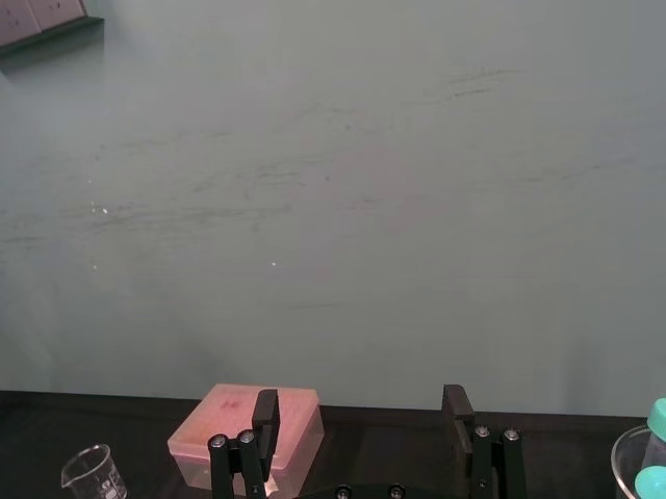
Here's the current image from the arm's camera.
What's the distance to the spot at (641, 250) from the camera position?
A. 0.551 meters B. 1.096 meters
A. 0.551 meters
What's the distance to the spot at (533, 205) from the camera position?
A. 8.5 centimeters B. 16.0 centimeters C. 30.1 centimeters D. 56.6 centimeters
D. 56.6 centimeters
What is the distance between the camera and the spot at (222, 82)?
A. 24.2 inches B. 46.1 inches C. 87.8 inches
A. 24.2 inches
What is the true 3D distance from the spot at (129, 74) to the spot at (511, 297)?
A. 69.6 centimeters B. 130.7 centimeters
A. 69.6 centimeters
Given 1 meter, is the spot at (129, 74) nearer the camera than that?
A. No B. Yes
B. Yes
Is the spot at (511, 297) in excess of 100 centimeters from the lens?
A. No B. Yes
A. No
